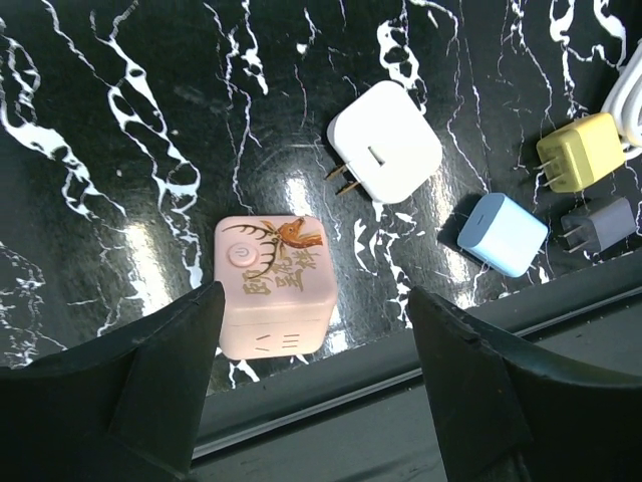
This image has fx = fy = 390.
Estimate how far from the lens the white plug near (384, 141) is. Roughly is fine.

Around 23 cm.

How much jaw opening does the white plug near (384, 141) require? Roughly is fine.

Around 6 cm.

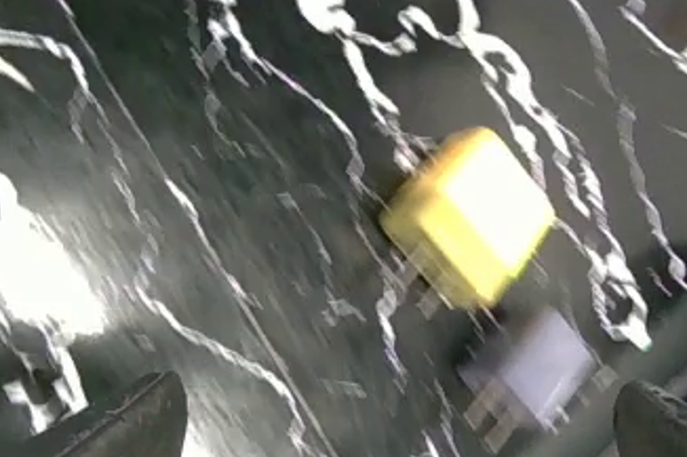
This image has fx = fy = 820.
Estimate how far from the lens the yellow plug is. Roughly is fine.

Around 27 cm.

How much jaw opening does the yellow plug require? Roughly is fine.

Around 5 cm.

